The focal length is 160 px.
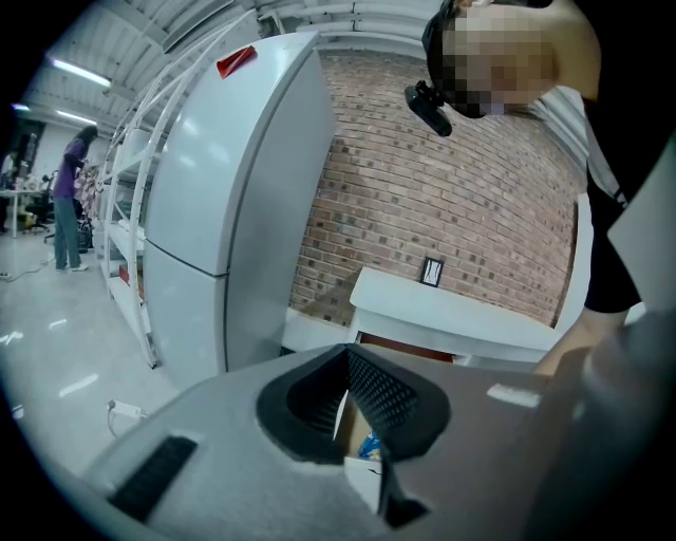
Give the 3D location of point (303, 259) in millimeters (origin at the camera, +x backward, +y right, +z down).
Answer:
(-917, -216, -53)

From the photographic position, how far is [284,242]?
64.8cm

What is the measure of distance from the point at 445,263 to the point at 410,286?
1.117ft

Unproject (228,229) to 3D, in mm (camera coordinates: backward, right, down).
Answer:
(-335, -271, -94)

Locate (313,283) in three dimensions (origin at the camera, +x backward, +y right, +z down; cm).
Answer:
(-92.6, -16.1, 9.0)

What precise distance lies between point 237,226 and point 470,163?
1223mm

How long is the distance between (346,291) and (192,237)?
74.7 cm

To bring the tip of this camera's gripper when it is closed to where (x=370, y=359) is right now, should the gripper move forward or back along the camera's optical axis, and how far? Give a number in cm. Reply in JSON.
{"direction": "back", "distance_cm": 2.8}

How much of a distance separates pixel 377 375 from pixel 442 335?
0.324 meters

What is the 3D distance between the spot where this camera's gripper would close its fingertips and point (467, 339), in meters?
0.349

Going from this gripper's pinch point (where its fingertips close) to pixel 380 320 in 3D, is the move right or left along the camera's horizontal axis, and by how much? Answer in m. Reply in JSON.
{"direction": "right", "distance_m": 0.080}

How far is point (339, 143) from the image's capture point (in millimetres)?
804

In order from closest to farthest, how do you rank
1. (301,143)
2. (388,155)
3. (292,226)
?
(301,143) < (292,226) < (388,155)

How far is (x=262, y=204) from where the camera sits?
433 millimetres

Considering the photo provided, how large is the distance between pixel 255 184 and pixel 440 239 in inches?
35.20

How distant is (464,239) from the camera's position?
0.769 m

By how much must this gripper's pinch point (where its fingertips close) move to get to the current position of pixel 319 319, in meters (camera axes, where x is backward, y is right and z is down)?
(-0.837, -0.137, 0.262)

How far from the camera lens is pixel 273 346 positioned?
0.811 metres

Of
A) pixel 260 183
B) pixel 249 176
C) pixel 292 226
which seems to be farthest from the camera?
pixel 292 226

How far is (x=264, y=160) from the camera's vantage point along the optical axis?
0.368 metres

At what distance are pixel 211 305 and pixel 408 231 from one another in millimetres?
895

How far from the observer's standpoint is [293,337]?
0.968 meters

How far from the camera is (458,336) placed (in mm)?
287

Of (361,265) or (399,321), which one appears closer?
(399,321)

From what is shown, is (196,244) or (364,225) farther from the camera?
(364,225)

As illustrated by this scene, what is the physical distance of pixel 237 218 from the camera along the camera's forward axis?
1.163ft

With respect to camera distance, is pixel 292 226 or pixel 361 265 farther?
pixel 361 265
